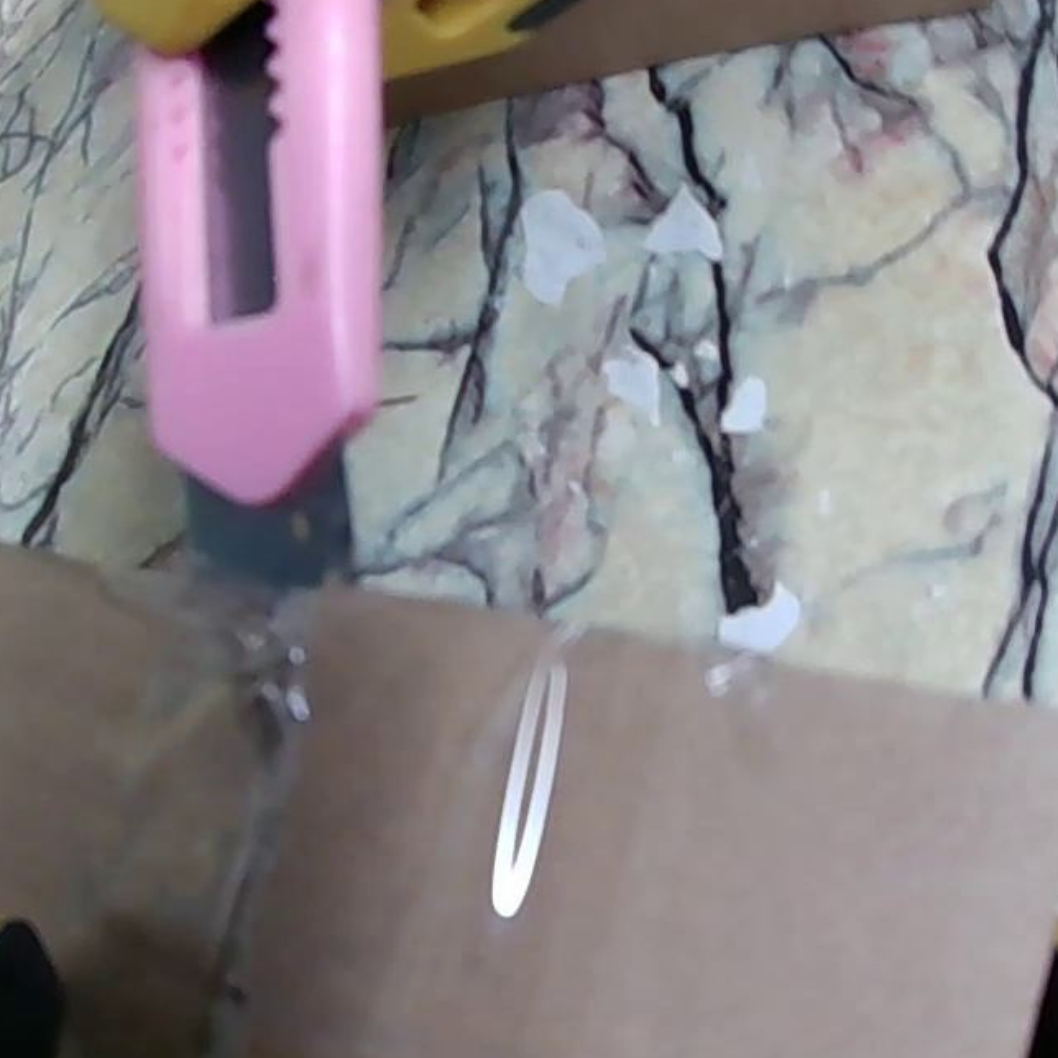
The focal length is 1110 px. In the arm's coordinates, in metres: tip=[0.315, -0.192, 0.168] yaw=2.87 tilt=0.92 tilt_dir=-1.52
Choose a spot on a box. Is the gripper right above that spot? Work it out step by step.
Box: at (564, 975)
Spot straight below the gripper: (464, 960)
Gap right in the image ≈ 0.012 m
Gap up in the image ≈ 0.000 m
Image right, in the arm's axes = (cos(yaw), sin(yaw)) = (cos(2.87), sin(2.87)) = (-0.963, 0.268)
Image up, in the arm's axes = (-sin(yaw), cos(yaw)) = (-0.268, -0.963)
Move = gap right × image right + gap up × image up = 0.012 × (-0.963, 0.268) + 0.000 × (-0.268, -0.963) = (-0.012, 0.003) m
New position = tip + move = (0.315, -0.192) + (-0.012, 0.003) = (0.303, -0.189) m
Length of the move = √((-0.012)² + 0.003²) = 0.012 m
Lined up (within 0.02 m)? 0.012 < 0.02, so yes
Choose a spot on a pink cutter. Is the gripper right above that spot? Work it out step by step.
Pink cutter: at (258, 396)
Spot straight below the gripper: (464, 960)
Gap right in the image ≈ -0.013 m
Gap up in the image ≈ 0.051 m
Image right, in the arm's axes = (cos(yaw), sin(yaw)) = (cos(2.87), sin(2.87)) = (-0.963, 0.268)
Image up, in the arm's axes = (-sin(yaw), cos(yaw)) = (-0.268, -0.963)
Move = gap right × image right + gap up × image up = -0.013 × (-0.963, 0.268) + 0.051 × (-0.268, -0.963) = (-0.001, -0.053) m
New position = tip + move = (0.315, -0.192) + (-0.001, -0.053) = (0.314, -0.245) m
Length of the move = √((-0.001)² + (-0.053)²) = 0.053 m
Lined up (within 0.02 m)? 0.053 ≥ 0.02, so no
